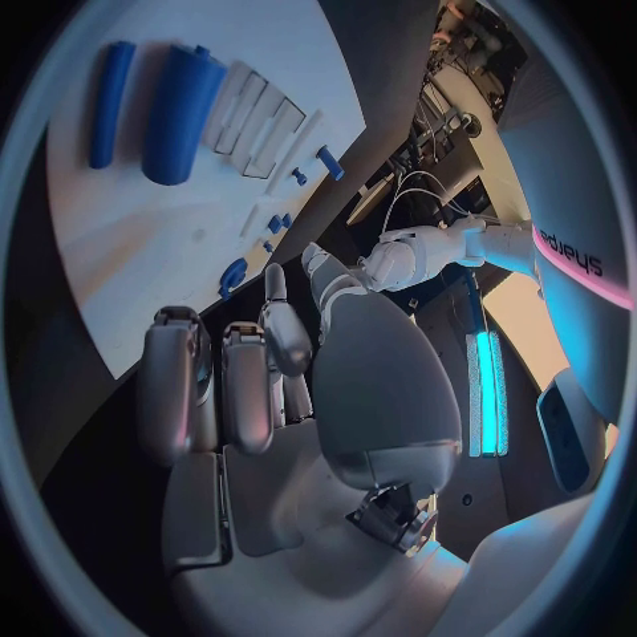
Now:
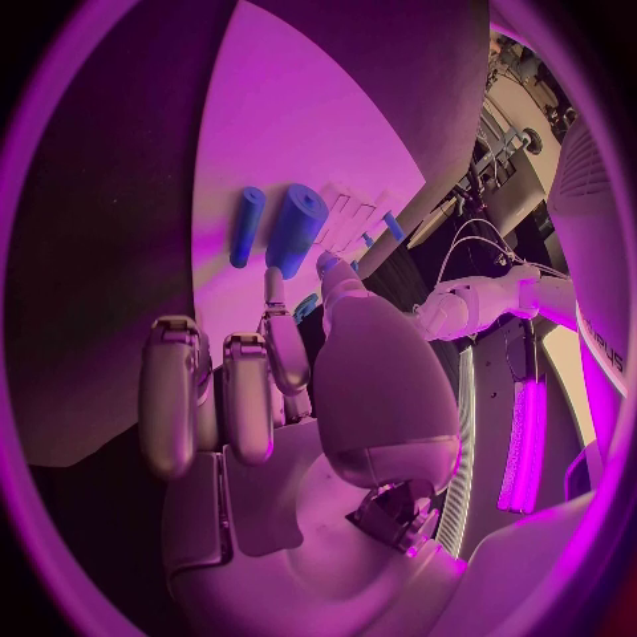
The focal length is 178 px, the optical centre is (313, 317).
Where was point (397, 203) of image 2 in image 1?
[334, 139]
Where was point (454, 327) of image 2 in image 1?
[401, 274]
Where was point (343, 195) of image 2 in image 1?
[263, 80]
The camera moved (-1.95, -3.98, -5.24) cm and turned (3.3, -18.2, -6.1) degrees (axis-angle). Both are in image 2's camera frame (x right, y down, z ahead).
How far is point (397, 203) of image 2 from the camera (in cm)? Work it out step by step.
Same point in image 1: (334, 139)
Lens distortion: too large to triangulate
Depth by eye ≈ 26.9 cm
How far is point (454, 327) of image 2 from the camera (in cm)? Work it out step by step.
Same point in image 1: (401, 274)
Lens distortion: too large to triangulate
Depth by eye ≈ 32.0 cm
